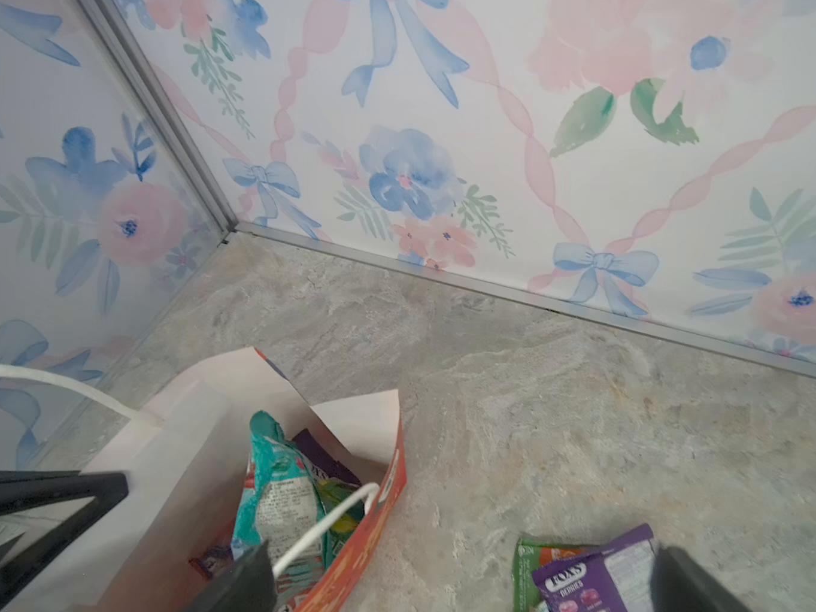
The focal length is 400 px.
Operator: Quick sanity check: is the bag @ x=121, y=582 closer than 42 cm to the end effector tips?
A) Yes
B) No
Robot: A)
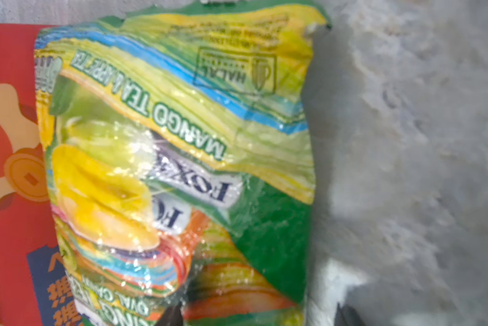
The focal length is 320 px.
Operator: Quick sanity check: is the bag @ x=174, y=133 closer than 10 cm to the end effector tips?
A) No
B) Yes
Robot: B)
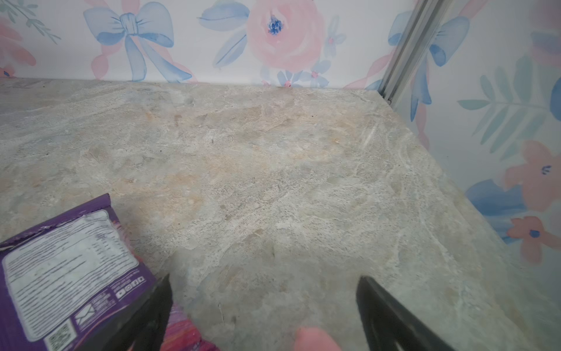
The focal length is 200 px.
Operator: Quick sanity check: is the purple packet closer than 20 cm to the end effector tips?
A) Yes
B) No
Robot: A)
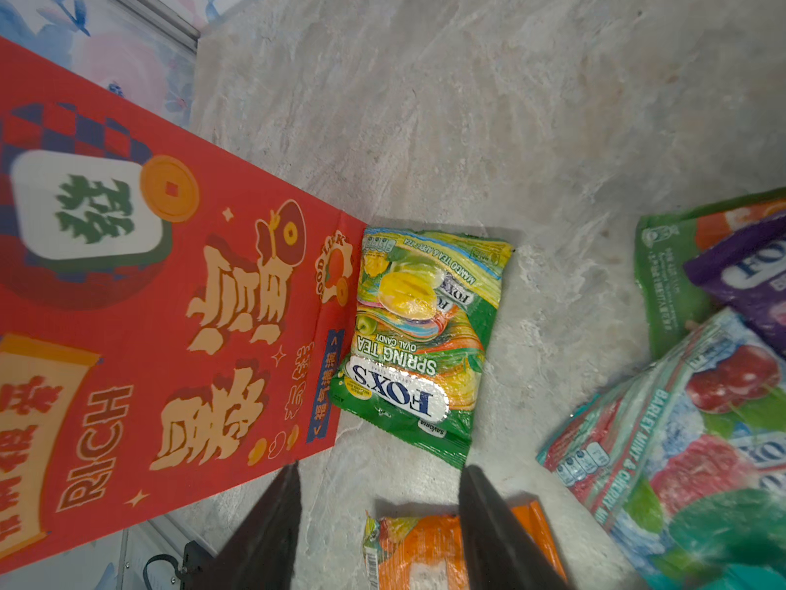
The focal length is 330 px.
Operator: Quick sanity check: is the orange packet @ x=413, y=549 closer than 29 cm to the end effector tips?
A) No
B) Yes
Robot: B)
